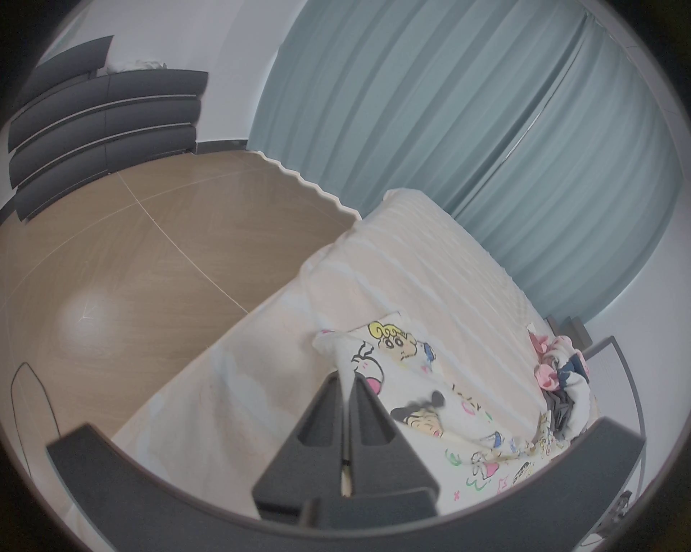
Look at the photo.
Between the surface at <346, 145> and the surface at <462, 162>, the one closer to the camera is the surface at <462, 162>.
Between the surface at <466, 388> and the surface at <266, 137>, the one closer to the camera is the surface at <466, 388>.
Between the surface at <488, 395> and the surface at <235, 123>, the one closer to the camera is the surface at <488, 395>.
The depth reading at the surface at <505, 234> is 0.96 m.
